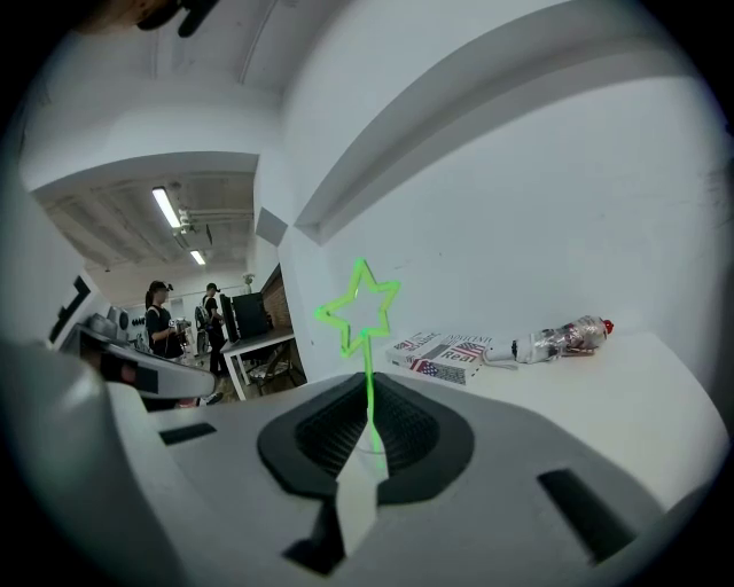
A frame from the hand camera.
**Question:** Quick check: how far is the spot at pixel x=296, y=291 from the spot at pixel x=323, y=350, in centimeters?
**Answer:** around 40 centimeters

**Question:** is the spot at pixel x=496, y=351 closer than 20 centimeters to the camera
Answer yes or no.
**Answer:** no

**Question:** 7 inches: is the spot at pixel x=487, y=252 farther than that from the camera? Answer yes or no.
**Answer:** yes

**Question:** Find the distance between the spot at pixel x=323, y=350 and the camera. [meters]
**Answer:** around 1.00 meters

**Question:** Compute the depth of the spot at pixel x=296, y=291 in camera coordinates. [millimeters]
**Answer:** around 1029 millimeters

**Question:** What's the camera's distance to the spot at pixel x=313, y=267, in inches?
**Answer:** around 41 inches

